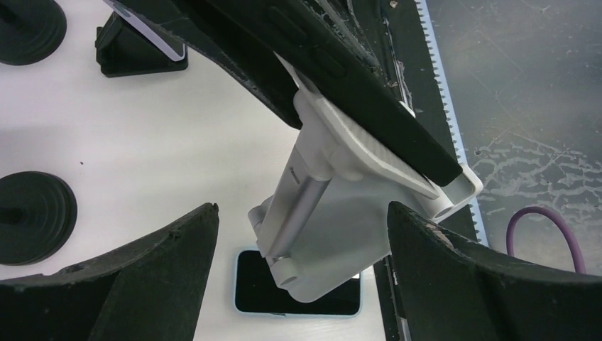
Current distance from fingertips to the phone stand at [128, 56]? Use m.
0.391

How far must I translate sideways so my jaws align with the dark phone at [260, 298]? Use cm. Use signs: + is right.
-5.0

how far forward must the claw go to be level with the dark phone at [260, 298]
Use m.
0.030

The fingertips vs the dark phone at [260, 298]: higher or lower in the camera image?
higher

